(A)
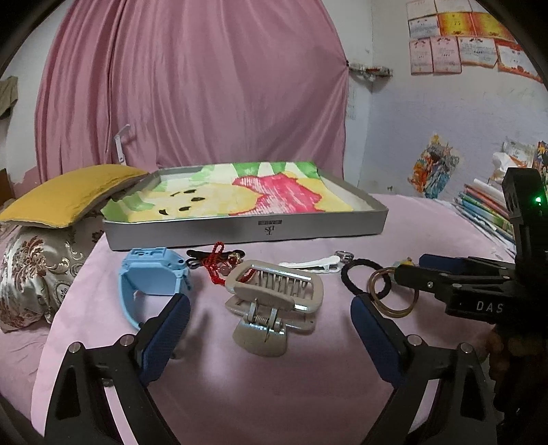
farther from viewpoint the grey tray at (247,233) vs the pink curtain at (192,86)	The pink curtain
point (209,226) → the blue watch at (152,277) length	0.079 metres
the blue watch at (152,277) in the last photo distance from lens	0.131 metres
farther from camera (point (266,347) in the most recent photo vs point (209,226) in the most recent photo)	Point (209,226) in the most recent photo
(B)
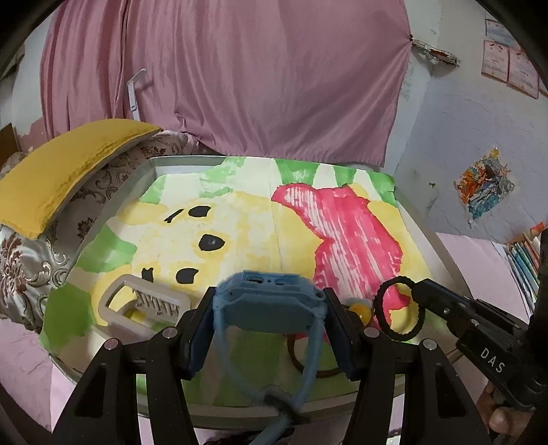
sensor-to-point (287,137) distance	1.122 metres
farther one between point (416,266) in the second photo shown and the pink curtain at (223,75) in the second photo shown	The pink curtain at (223,75) in the second photo shown
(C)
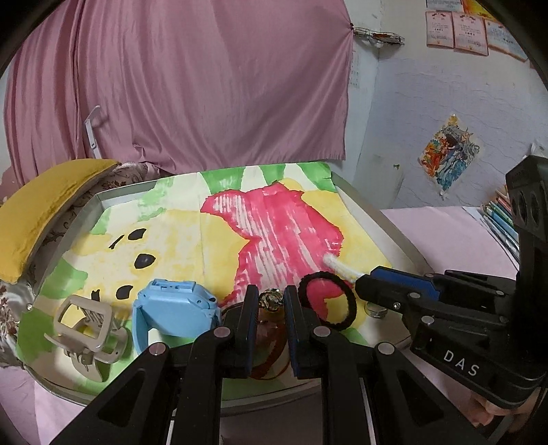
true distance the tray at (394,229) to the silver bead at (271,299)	0.154 metres
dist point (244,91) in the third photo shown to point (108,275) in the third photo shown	1.103 metres
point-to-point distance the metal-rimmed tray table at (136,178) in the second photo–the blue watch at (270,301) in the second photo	0.209 metres
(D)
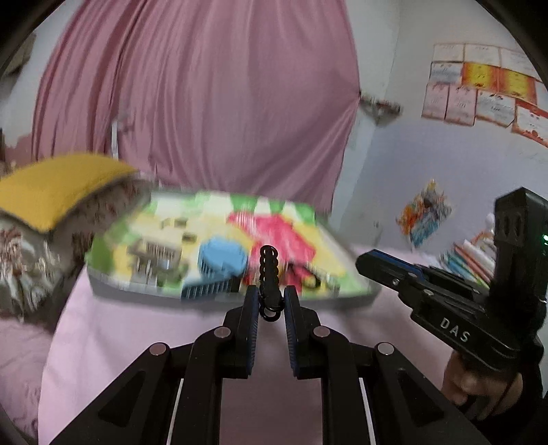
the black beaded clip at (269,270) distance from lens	0.140 metres
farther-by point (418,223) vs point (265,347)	0.803 metres
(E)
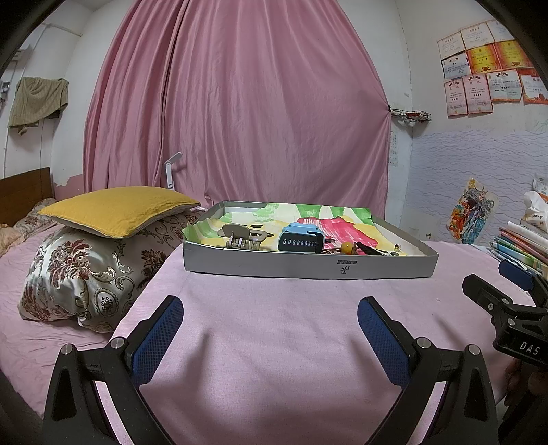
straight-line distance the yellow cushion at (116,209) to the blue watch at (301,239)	0.480 metres
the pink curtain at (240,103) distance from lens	1.160 metres
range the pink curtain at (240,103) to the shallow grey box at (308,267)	1.330 metres
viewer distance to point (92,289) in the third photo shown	0.142 metres
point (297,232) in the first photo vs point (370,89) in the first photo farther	Point (370,89) in the first photo
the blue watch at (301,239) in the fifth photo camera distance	0.202 metres
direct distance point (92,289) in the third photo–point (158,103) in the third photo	1.127 metres
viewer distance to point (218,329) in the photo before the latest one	0.079 metres
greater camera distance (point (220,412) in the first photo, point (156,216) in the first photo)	Point (156,216) in the first photo
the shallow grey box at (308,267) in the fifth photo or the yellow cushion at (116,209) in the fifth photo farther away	The yellow cushion
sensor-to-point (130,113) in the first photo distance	0.970 metres
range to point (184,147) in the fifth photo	1.281 metres
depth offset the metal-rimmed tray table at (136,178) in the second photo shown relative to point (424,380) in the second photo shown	0.155 metres
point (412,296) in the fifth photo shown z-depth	0.201 metres
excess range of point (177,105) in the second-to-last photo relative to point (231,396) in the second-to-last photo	0.854 metres
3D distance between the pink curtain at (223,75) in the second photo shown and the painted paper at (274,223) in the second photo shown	1.067 metres
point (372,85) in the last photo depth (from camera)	1.082 metres
